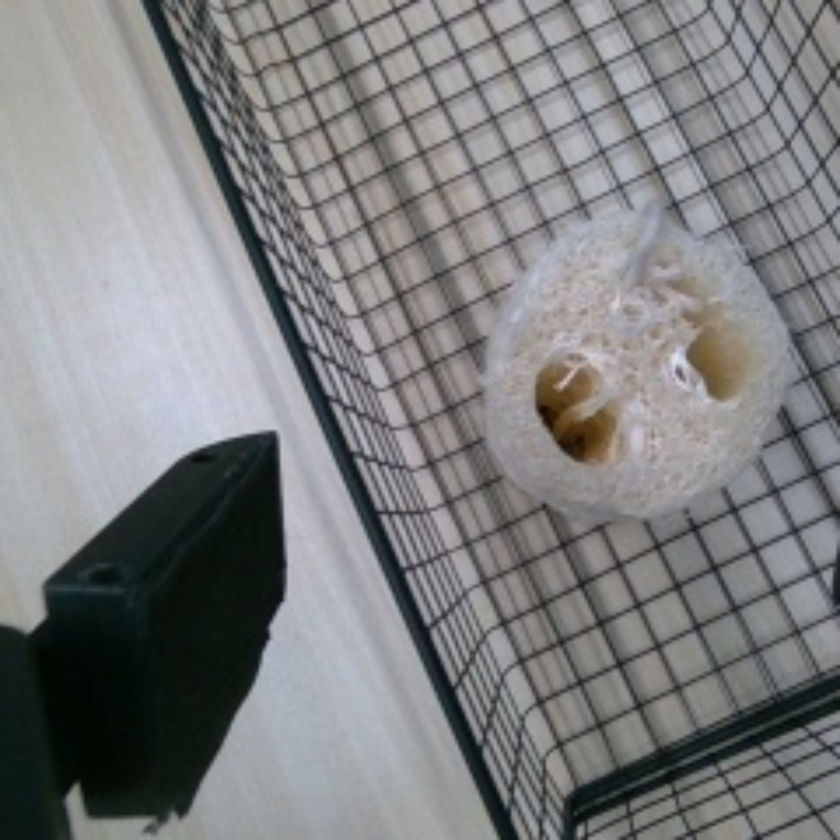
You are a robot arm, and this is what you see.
Question: How much jaw opening does the loofah sponge require? In mm, please. Roughly is fine.
Answer: roughly 59 mm

Question: Need depth of the loofah sponge from the camera. In mm, please. Roughly is fine.
Answer: roughly 154 mm

